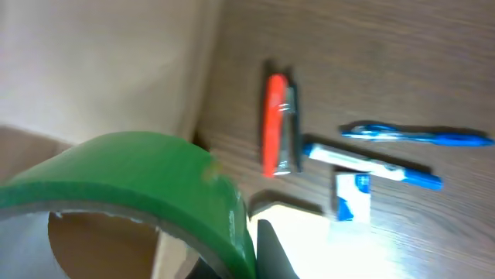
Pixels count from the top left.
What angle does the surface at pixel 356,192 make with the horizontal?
3°
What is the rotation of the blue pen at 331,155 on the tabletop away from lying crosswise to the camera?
15°
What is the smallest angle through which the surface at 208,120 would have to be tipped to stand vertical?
90°
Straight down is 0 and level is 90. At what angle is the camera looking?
11°
